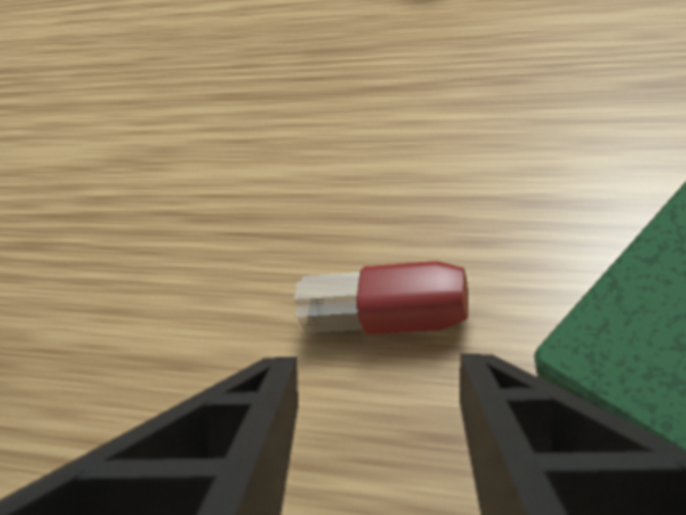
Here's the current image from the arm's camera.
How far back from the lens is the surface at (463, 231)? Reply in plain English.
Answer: 19.8 cm from the camera.
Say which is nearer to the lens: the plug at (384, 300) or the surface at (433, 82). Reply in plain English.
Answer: Closer: the plug at (384, 300)
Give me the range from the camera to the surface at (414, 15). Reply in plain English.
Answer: Somewhere near 26.5 cm.
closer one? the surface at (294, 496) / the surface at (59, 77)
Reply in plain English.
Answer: The surface at (294, 496).
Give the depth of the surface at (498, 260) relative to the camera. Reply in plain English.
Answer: 18.9 cm or so.
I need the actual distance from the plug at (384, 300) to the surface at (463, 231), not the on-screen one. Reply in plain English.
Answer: Just about 3.5 cm.
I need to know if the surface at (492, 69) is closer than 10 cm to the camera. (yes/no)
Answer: no
